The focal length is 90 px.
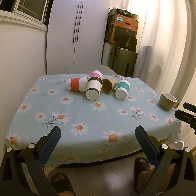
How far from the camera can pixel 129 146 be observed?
11.06 inches

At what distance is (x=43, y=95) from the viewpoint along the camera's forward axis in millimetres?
369

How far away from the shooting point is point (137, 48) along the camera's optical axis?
1.205 meters

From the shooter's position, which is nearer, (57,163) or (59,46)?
(57,163)

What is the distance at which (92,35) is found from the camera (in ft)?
4.408

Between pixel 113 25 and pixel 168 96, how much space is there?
1306mm

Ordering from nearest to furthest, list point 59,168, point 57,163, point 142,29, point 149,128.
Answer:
point 57,163 → point 149,128 → point 59,168 → point 142,29

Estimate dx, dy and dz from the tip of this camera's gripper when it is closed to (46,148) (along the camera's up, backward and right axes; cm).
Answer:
(-0.8, 6.0, -5.0)

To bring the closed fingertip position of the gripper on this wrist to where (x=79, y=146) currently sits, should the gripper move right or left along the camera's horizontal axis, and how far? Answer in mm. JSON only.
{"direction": "left", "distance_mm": 51}

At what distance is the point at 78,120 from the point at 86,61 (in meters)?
1.496

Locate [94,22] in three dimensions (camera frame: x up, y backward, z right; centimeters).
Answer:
(128.6, -120.1, -5.5)

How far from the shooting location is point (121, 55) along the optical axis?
1.163 meters

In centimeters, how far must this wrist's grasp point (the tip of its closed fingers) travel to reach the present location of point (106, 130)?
15.0

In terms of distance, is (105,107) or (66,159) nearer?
(66,159)

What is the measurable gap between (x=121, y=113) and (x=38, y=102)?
0.337 m

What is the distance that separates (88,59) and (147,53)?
99.3 cm

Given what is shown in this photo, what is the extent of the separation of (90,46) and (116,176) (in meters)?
1.741

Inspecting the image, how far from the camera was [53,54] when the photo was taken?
1345 millimetres

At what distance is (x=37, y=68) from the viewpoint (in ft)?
3.524

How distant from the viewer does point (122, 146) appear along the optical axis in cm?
26.8

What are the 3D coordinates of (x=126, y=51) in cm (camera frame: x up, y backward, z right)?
(64.5, -113.0, 38.6)

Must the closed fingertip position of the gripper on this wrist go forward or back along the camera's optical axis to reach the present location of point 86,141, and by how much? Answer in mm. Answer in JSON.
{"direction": "forward", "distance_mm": 97}

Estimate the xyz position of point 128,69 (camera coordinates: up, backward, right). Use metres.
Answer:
(0.425, -1.285, 0.449)

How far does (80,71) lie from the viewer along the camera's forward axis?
2.667ft

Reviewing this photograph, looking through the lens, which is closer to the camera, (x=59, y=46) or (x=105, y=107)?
(x=105, y=107)

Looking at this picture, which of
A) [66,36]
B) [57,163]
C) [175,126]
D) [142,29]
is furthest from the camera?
[66,36]
